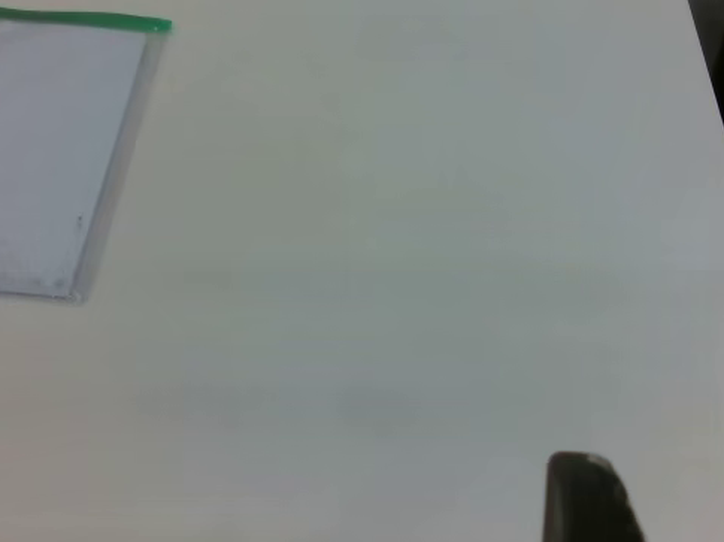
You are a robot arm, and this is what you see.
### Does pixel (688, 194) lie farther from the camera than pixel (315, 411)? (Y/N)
Y

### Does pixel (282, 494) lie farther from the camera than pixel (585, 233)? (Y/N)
N

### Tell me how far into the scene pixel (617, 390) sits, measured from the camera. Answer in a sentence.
The z-distance from the camera to pixel (617, 390) is 20.3 in.

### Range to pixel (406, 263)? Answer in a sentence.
The camera sees pixel (406, 263) at a depth of 21.9 in.

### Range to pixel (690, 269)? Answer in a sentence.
The distance from the camera to pixel (690, 269) is 22.1 in.

